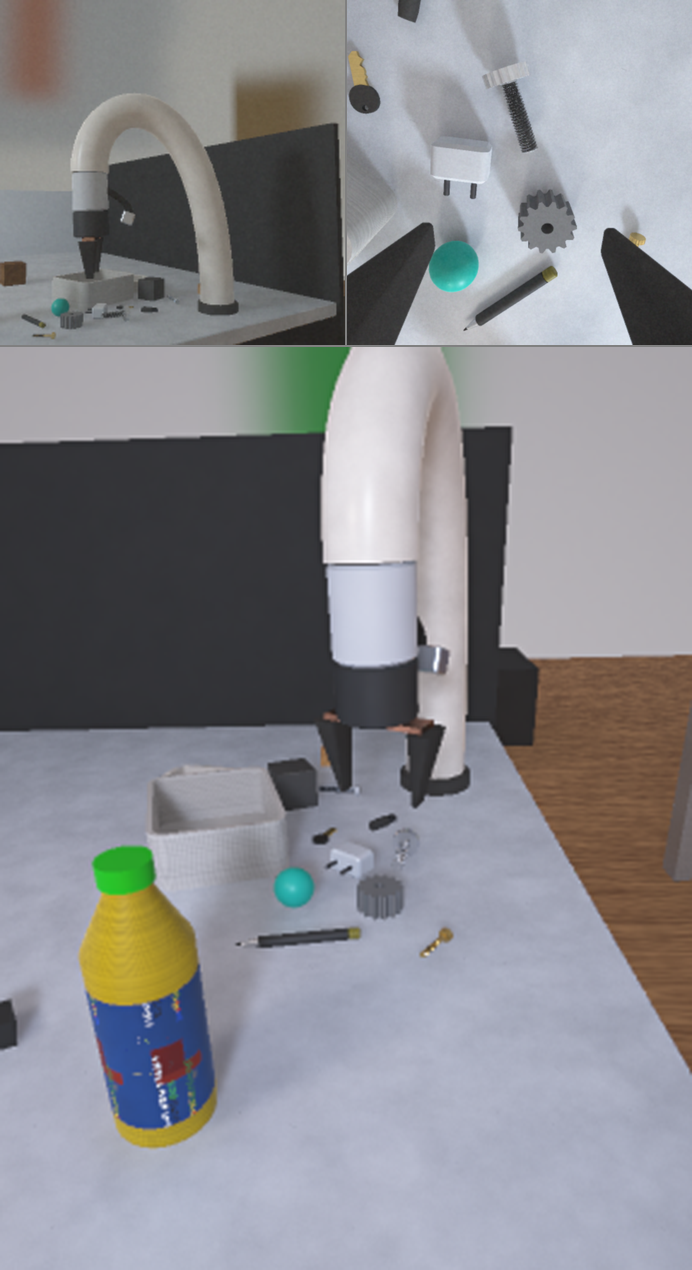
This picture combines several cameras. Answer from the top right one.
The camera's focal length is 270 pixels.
gripper to the pen move?? left right up down fwd back
(A) left: 0.6 cm, up: 11.4 cm, forward: 7.6 cm
(B) left: 0.6 cm, down: 11.4 cm, forward: 7.6 cm
Answer: (B)
Would you say the gear is less than 20 cm from the gripper's fingertips?
(A) Yes
(B) No
Answer: (A)
quick check: the key left or right of the tool tip
(A) left
(B) right
Answer: (A)
To center the bolt at (514, 101) on the gripper's axis, what sideways and vertical motion is required?
(A) left: 0.3 cm, down: 4.7 cm
(B) left: 0.3 cm, up: 4.7 cm
Answer: (B)
I need to know whether the charger at (461, 162) is less than 6.2 cm from the hand's fingertips.
(A) Yes
(B) No
Answer: (B)
